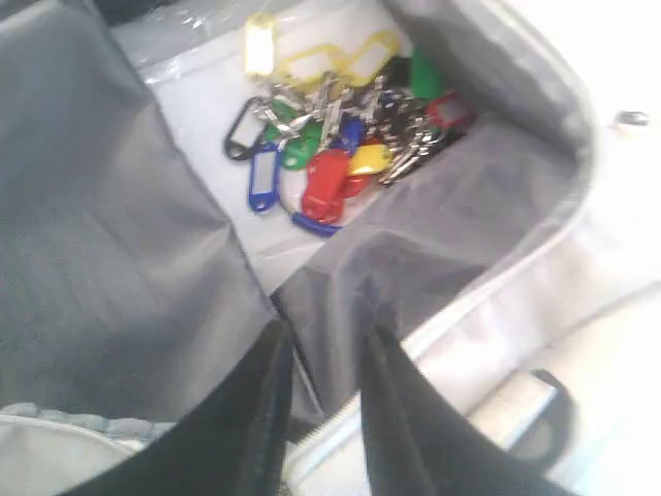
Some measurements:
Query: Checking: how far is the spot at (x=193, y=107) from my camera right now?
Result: 352 millimeters
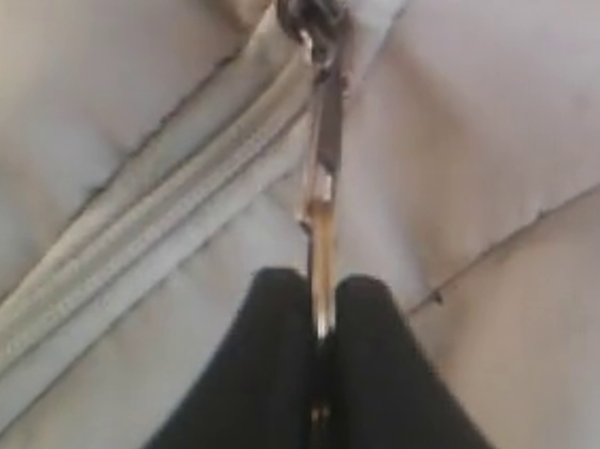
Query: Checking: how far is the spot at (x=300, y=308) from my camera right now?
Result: 108 millimeters
